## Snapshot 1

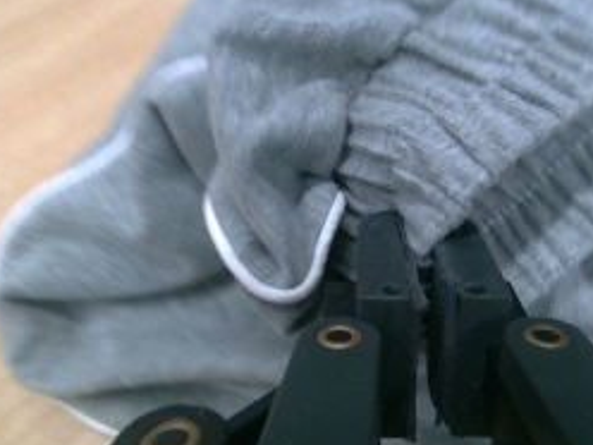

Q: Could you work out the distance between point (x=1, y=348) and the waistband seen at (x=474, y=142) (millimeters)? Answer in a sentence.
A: The straight-line distance between point (x=1, y=348) and the waistband seen at (x=474, y=142) is 127 millimetres.
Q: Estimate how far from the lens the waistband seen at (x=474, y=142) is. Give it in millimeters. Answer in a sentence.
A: The camera sees the waistband seen at (x=474, y=142) at a depth of 107 millimetres.
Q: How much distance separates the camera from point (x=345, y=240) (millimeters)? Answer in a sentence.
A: From where the picture was taken, point (x=345, y=240) is about 119 millimetres away.
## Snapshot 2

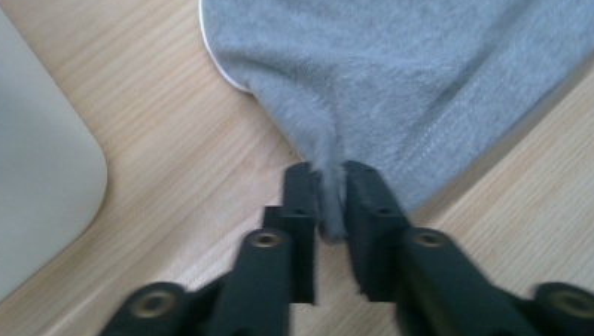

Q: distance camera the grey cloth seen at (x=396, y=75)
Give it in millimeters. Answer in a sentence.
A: Seen from the camera, the grey cloth seen at (x=396, y=75) lies at a depth of 115 millimetres.
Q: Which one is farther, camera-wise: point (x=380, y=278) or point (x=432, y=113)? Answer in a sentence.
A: Checking point (x=380, y=278) against point (x=432, y=113), the farther from the camera turns out to be point (x=432, y=113).
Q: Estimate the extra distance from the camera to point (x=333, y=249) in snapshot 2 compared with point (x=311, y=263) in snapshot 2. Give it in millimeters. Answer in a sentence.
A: With point (x=311, y=263) in snapshot 2 set to zero depth, point (x=333, y=249) in snapshot 2 sits at 48 millimetres.
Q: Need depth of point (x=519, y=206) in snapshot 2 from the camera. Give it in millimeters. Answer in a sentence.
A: As far as I can tell, point (x=519, y=206) in snapshot 2 is 128 millimetres from the camera.
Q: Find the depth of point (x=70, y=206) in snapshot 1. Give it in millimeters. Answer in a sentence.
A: Point (x=70, y=206) in snapshot 1 has a depth from the camera of 138 millimetres.
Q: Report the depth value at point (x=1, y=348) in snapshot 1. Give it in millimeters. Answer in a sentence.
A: Along the camera's viewing axis, point (x=1, y=348) in snapshot 1 is 140 millimetres out.
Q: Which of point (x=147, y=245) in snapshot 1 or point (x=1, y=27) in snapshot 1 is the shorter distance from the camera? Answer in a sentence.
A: Of point (x=147, y=245) in snapshot 1 and point (x=1, y=27) in snapshot 1, nearest the camera position is point (x=147, y=245) in snapshot 1.
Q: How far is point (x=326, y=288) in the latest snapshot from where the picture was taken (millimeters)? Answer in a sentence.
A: Point (x=326, y=288) in the latest snapshot lies at roughly 123 millimetres from the camera.
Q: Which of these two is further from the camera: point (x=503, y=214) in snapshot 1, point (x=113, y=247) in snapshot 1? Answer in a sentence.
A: Ranking point (x=503, y=214) in snapshot 1 and point (x=113, y=247) in snapshot 1 by depth, the farther comes out as point (x=113, y=247) in snapshot 1.
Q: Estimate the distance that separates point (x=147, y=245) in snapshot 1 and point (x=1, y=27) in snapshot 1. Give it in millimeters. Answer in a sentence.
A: Point (x=147, y=245) in snapshot 1 and point (x=1, y=27) in snapshot 1 are 124 millimetres apart.
